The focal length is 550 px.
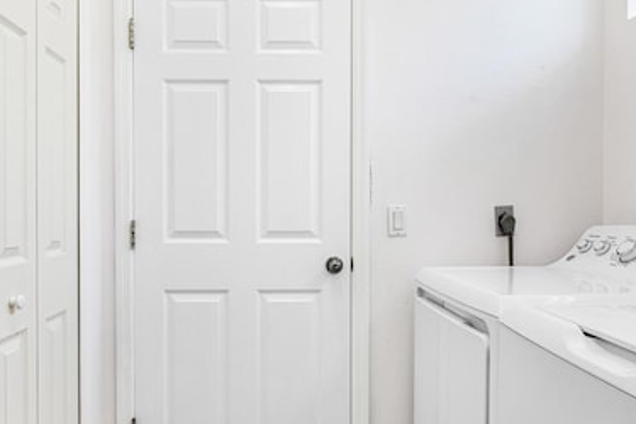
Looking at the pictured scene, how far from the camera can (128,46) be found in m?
1.92

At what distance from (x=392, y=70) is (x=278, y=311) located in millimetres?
952

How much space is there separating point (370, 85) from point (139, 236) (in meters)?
0.98

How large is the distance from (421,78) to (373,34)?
0.23 meters

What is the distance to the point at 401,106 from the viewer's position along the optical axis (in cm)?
198

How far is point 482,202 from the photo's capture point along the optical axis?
6.57 ft

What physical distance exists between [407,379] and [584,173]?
981 mm

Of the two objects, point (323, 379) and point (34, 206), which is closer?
point (34, 206)

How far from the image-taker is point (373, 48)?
1.97 metres

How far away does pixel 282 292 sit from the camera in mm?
1951

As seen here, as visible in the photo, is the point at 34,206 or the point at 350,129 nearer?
the point at 34,206

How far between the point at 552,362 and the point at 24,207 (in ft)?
4.12

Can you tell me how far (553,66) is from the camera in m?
2.02

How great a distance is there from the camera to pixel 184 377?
193cm

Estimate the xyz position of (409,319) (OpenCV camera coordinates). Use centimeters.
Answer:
(33, 39, 198)

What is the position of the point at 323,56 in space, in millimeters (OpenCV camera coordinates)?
(16, -550, 1959)

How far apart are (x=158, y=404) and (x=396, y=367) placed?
86 cm

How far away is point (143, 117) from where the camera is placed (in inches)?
76.0

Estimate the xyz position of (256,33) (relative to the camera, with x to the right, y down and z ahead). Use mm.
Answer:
(-218, -632, 1946)

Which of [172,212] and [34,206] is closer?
[34,206]

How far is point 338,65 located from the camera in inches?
77.2
